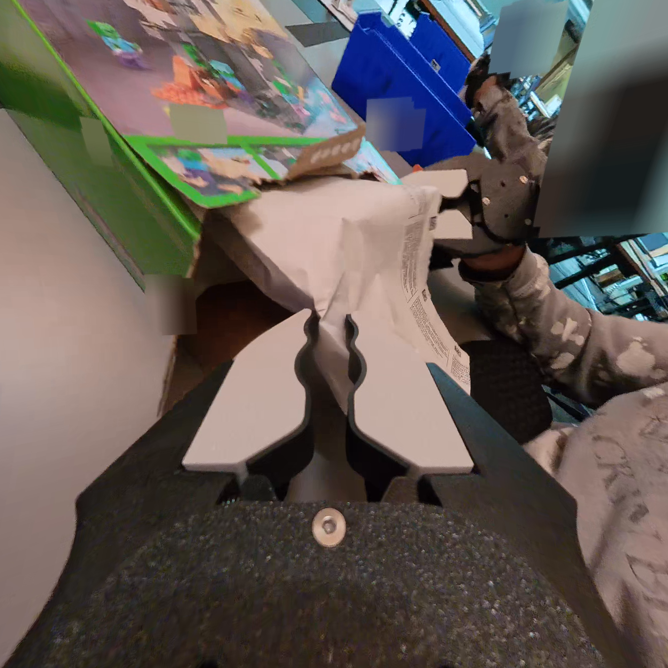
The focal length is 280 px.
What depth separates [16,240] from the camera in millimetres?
156

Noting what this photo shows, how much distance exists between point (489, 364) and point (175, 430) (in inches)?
14.02

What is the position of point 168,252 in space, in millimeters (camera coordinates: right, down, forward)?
(-79, -39, 133)

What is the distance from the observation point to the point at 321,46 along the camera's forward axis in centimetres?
58.1

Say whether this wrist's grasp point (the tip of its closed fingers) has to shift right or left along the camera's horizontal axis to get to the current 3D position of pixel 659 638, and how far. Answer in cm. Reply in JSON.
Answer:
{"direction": "right", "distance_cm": 24.2}

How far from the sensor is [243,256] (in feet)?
0.471

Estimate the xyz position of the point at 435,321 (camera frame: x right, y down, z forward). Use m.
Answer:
(0.081, -0.010, 0.223)

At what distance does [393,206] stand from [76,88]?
0.512ft

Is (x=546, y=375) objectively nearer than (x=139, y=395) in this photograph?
No

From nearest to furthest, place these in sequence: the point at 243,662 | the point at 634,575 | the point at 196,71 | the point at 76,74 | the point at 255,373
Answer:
the point at 243,662, the point at 255,373, the point at 76,74, the point at 196,71, the point at 634,575

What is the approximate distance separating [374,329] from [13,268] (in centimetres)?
19.5

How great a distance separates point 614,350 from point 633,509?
0.765 feet

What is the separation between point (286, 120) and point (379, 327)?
0.533 ft

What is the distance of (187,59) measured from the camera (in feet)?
0.511

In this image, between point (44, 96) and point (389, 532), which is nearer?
point (389, 532)

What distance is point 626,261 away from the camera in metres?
2.966

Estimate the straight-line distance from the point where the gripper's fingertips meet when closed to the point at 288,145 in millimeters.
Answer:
113

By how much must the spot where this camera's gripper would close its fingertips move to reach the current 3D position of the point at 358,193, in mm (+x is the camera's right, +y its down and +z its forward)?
(16, -76, 27)

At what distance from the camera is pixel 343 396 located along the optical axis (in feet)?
0.494

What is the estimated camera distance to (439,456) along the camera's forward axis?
65mm

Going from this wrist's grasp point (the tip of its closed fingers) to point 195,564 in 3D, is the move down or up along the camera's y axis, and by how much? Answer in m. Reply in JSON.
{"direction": "down", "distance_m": 0.046}

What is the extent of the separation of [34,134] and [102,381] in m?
0.155

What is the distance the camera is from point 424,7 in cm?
192.7

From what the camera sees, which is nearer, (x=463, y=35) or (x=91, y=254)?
(x=91, y=254)

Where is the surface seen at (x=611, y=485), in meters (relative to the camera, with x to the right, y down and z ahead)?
(0.283, 0.155, 0.286)

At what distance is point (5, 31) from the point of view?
130 millimetres

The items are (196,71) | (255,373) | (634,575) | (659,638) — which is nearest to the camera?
(255,373)
